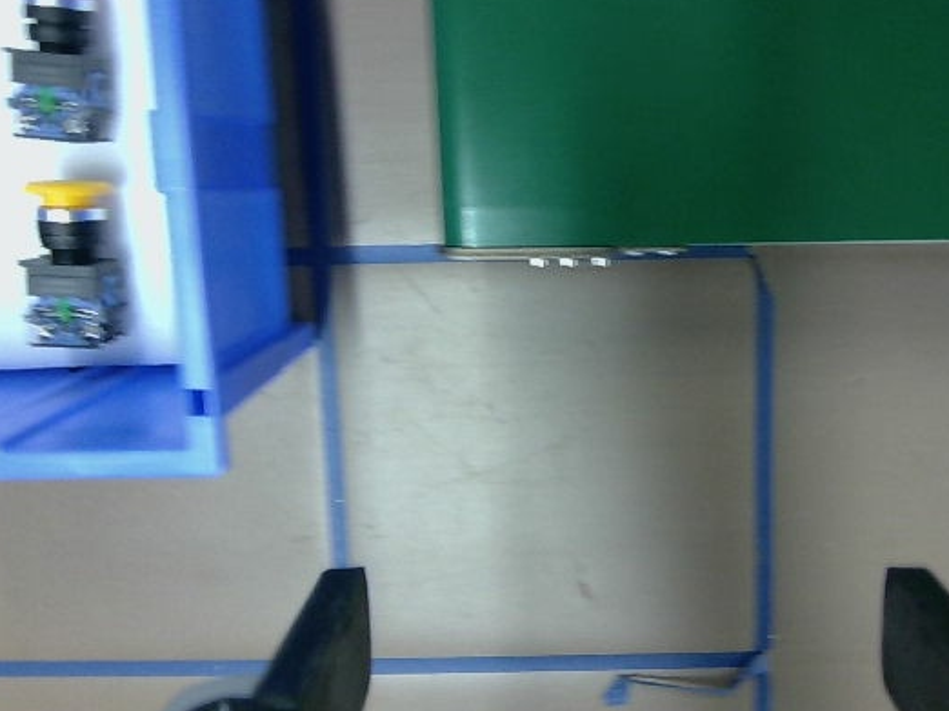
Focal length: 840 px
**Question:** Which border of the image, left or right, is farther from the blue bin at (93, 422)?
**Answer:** right

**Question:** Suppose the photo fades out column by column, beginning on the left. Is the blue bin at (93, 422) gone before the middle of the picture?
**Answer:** yes

